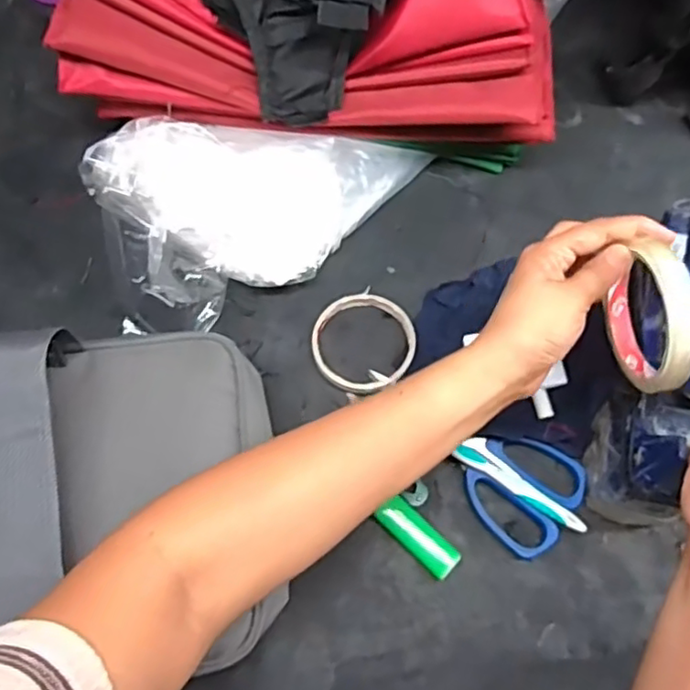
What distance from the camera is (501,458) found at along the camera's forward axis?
477 millimetres

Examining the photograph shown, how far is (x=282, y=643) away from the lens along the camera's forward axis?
43.5cm

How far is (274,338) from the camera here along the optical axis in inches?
20.42

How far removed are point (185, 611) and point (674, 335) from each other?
28.4 centimetres

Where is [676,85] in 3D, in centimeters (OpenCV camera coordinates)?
(31.6, -24.8, 60.8)

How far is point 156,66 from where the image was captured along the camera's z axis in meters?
0.483

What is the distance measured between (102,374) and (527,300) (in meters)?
0.284

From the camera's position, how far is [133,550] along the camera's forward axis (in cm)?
28.8

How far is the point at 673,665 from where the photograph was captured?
0.327 metres

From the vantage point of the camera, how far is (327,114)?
509mm

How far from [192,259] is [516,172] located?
0.998 feet

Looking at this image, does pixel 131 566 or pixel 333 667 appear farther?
pixel 333 667

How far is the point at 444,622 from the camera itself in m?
0.444

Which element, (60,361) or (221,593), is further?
(60,361)

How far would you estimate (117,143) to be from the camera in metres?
0.504

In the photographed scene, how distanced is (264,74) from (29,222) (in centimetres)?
24.1

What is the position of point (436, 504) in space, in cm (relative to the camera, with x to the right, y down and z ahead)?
(6.9, 12.0, 47.5)

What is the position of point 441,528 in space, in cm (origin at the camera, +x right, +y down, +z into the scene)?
(7.2, 13.6, 47.0)

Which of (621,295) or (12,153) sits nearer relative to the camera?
(621,295)

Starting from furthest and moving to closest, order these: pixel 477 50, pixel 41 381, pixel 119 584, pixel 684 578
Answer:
pixel 477 50 → pixel 41 381 → pixel 684 578 → pixel 119 584

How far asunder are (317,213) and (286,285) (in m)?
0.063

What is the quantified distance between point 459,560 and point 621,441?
13.9 centimetres

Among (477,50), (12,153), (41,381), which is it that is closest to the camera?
(41,381)
